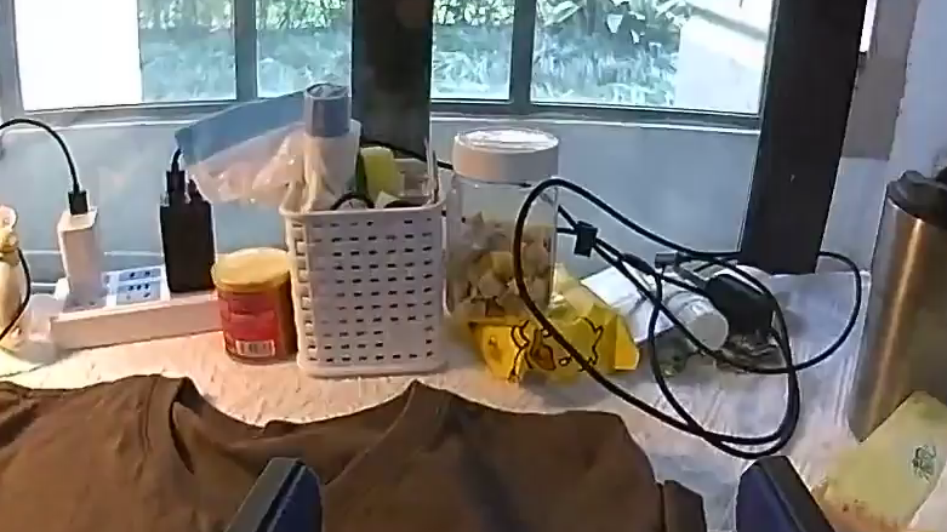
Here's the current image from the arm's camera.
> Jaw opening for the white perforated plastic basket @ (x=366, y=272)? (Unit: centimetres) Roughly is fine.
9 cm
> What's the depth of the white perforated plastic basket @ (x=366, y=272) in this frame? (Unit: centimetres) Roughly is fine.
44 cm
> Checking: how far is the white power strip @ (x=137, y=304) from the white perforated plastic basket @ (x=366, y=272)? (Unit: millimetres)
187 mm
